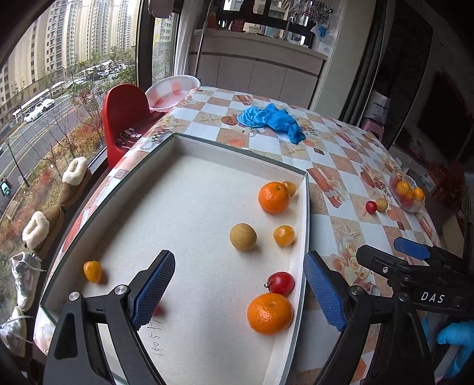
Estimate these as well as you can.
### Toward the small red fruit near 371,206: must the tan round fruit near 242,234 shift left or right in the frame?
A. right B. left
A

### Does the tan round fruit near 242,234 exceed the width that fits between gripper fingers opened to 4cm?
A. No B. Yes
A

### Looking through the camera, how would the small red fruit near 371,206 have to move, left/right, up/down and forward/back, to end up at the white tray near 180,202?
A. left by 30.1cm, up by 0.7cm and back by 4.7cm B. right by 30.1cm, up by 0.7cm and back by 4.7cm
A

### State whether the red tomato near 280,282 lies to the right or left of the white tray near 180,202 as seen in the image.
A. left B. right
B

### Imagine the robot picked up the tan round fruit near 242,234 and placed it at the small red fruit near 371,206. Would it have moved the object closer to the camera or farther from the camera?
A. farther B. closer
A

